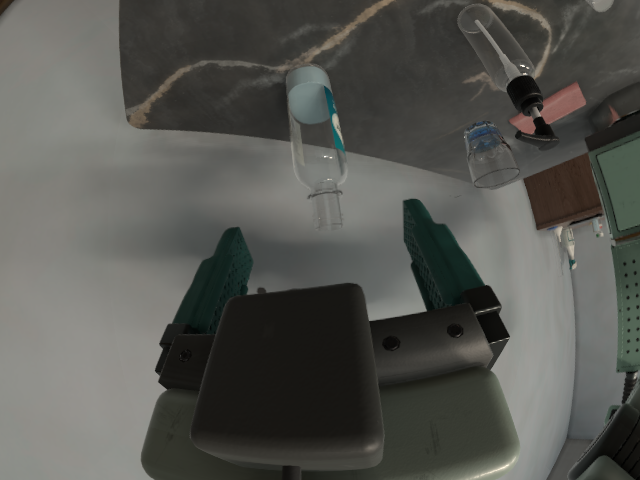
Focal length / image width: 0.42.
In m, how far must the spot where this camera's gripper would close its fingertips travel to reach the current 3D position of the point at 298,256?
0.232

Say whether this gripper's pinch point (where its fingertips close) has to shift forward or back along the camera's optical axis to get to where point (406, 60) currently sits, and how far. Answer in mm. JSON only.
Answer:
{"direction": "forward", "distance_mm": 73}

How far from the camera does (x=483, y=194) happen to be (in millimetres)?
749

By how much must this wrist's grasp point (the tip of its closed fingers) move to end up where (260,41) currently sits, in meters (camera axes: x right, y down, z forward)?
(-0.055, -0.173, 0.034)

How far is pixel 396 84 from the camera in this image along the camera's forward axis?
0.887 feet

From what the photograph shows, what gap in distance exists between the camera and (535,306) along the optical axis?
84.5cm

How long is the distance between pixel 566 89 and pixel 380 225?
0.402 m

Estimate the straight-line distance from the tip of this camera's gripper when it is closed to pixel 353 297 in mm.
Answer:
107

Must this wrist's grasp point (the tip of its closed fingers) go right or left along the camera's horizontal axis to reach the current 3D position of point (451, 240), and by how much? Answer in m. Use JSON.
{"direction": "right", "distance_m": 0.055}

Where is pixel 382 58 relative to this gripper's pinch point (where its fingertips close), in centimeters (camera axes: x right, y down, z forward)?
(6.2, -18.2, 7.0)

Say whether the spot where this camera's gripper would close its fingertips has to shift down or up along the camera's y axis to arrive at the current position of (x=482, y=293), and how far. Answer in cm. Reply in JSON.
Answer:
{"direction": "down", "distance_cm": 2.2}

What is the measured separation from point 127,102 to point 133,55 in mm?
71

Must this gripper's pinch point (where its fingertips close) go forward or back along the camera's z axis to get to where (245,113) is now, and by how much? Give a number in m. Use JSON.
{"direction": "forward", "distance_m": 0.136}

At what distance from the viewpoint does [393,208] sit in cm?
50.8

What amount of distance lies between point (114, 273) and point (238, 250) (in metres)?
0.232

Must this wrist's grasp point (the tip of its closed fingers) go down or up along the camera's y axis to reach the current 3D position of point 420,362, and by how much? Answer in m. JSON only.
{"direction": "down", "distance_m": 0.034}

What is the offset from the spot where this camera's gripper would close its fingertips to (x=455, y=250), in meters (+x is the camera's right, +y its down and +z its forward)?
(0.054, 0.009, -0.056)

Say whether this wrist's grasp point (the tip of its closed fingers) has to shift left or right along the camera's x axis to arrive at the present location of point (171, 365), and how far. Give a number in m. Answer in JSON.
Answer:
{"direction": "left", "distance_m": 0.047}

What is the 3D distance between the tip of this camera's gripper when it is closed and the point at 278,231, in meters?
0.230

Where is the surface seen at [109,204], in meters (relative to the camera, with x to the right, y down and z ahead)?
(-0.268, -0.045, 0.270)
